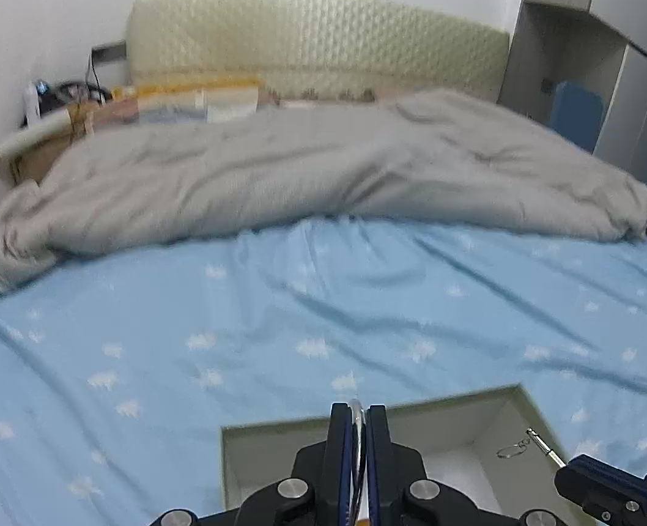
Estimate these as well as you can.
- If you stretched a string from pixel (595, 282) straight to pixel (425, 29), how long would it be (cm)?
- About 141.2cm.
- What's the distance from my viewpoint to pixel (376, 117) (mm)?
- About 1107mm.
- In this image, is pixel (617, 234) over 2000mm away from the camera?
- No.
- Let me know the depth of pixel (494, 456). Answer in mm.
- About 296mm.
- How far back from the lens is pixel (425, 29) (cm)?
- About 145.9cm.
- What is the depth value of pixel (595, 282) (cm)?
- About 60.3cm.
